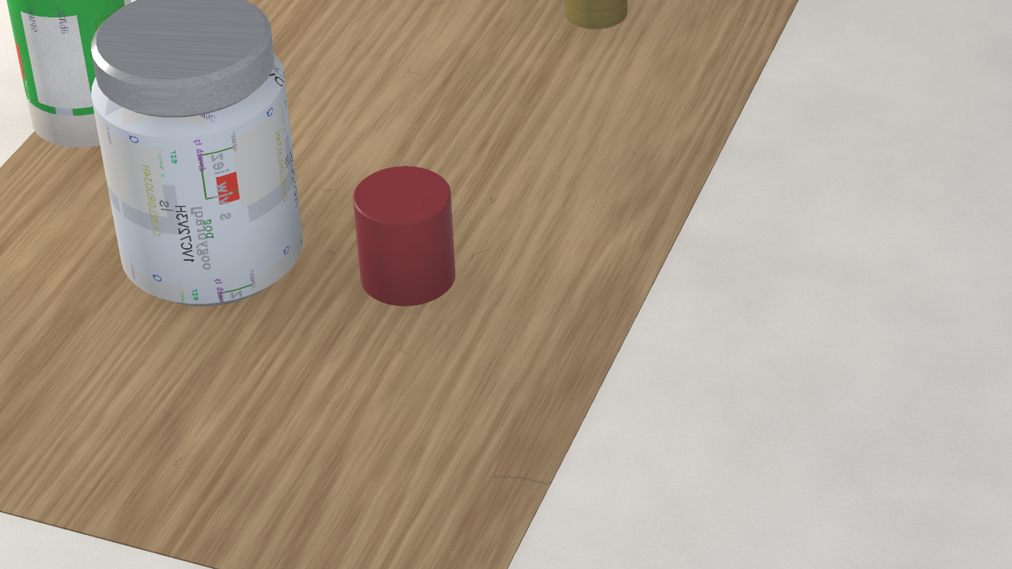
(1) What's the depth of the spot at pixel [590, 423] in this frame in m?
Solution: Roughly 0.715 metres
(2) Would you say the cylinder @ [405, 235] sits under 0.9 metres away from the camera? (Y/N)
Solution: Y
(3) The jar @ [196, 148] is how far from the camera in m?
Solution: Roughly 0.718 metres
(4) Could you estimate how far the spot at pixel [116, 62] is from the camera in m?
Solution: Roughly 0.715 metres
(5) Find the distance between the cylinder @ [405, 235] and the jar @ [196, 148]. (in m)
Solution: Roughly 0.078 metres
